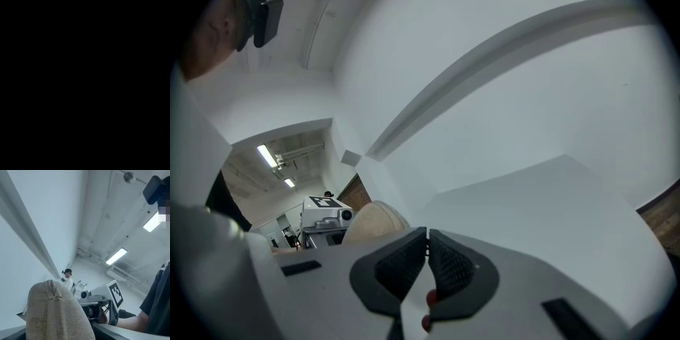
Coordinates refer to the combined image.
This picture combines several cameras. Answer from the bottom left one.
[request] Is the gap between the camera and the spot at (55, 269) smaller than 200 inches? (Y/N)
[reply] Y.
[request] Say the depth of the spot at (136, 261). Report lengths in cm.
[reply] 390.5 centimeters.
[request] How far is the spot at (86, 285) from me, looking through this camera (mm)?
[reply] 4774 millimeters.
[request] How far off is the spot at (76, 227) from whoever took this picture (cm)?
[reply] 275.5 centimeters.
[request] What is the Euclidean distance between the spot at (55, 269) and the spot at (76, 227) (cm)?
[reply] 145.7 centimeters.
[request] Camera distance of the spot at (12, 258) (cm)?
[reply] 90.8 centimeters.
